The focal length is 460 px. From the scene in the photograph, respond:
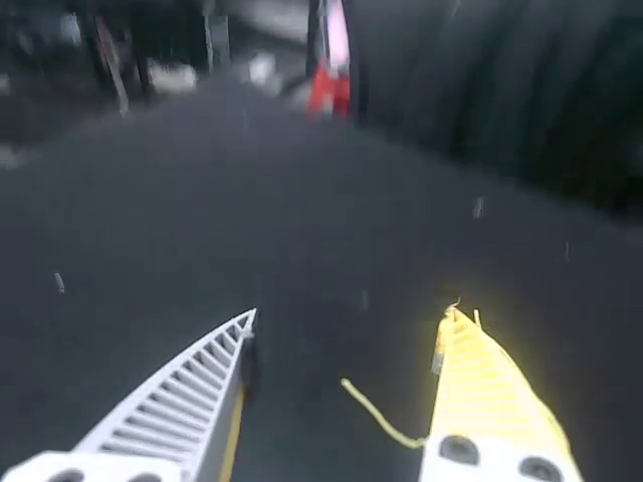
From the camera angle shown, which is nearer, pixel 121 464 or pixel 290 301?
pixel 121 464

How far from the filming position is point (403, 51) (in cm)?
53.9

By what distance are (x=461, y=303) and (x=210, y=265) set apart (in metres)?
0.176

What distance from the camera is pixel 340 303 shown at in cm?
30.6

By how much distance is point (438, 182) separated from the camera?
41.3 centimetres

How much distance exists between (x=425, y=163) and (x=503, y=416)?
0.371 meters

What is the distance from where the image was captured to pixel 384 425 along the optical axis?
24.8 cm

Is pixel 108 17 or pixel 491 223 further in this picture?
pixel 108 17

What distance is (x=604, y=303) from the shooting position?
315mm

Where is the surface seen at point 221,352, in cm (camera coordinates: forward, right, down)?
(10.7, -2.1, 2.8)

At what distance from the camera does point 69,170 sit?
401 mm

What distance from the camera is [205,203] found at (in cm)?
37.8

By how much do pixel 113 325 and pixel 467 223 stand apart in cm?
27.4

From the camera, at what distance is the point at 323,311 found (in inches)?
11.81

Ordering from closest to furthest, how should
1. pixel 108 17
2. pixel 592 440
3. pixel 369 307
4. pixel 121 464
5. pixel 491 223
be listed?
pixel 121 464, pixel 592 440, pixel 369 307, pixel 491 223, pixel 108 17

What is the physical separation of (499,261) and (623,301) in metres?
0.084

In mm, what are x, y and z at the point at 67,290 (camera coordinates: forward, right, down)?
(305, -161, 37)
